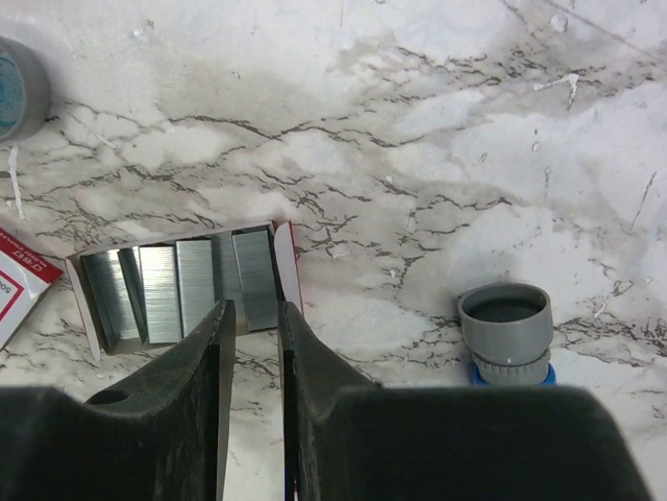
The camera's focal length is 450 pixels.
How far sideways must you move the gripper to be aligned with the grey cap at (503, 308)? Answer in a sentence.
That's 87 millimeters right.
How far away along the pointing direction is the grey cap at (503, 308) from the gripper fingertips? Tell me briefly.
About 7 millimeters.
